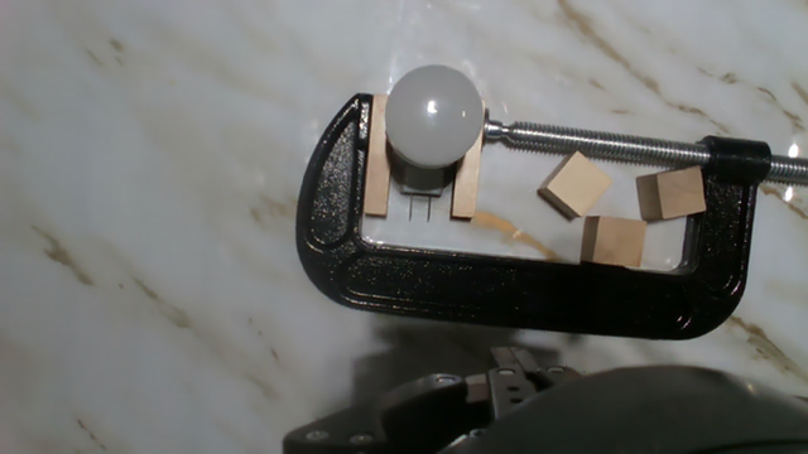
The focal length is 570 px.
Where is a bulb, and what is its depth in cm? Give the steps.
Pixel: (433, 117)
Opposite edges: (434, 66), (434, 168)
Span in pixels = 168 - 66 = 102 px
Actual span: about 4.9 cm
Depth = focal length * actual span / span in pixels = 570 * 4.9 / 102 = 27.4 cm
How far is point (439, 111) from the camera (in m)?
0.274
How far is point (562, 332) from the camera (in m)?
0.389
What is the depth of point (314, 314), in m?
0.387
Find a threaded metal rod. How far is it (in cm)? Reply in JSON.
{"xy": [525, 136], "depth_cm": 36.7}
